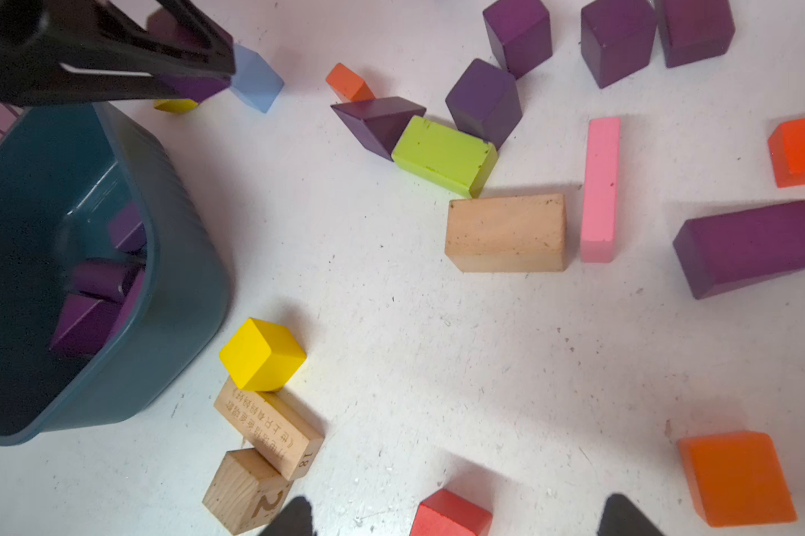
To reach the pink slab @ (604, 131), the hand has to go right.
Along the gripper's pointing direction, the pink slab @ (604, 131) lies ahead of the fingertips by 5.6 inches.
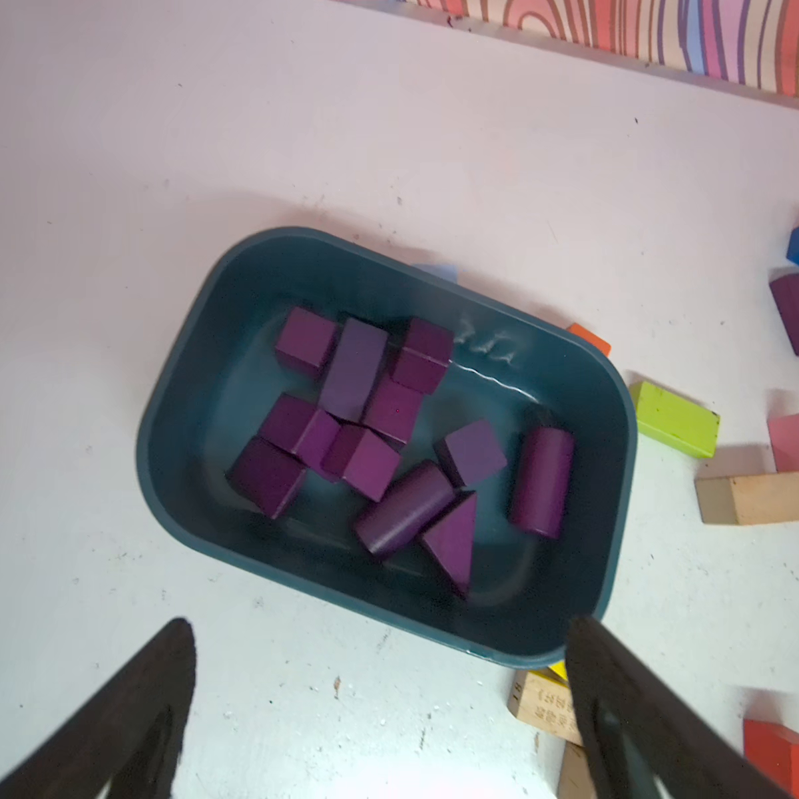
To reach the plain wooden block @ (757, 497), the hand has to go right.
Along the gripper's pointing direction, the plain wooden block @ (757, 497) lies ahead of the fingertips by 6.4 inches.
